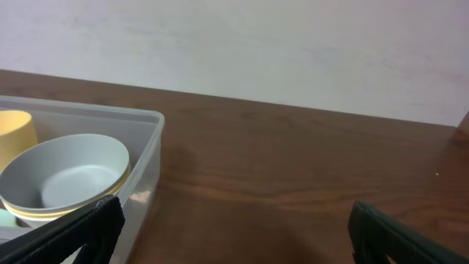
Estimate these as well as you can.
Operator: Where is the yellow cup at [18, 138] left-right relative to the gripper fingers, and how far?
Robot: left by 23.8 cm
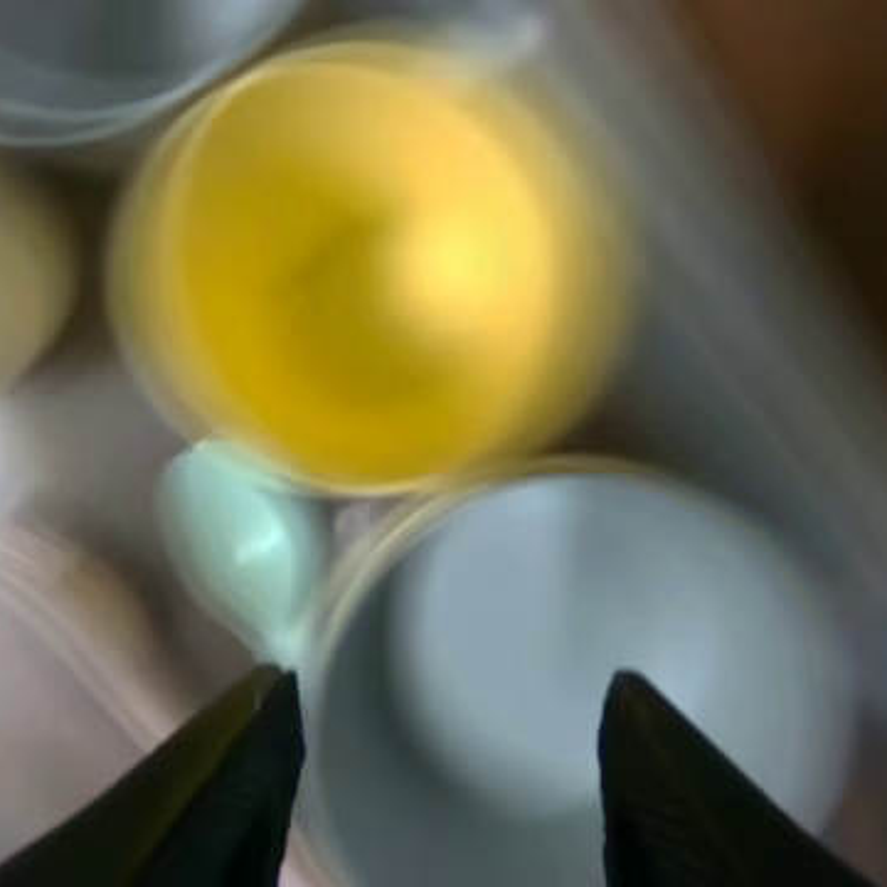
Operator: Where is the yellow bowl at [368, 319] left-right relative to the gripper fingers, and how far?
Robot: left by 1.4 cm
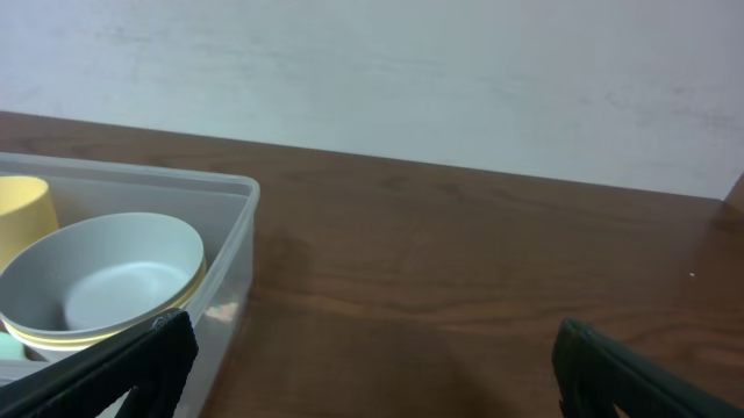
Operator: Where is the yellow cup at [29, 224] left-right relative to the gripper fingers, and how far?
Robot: left by 23.9 cm
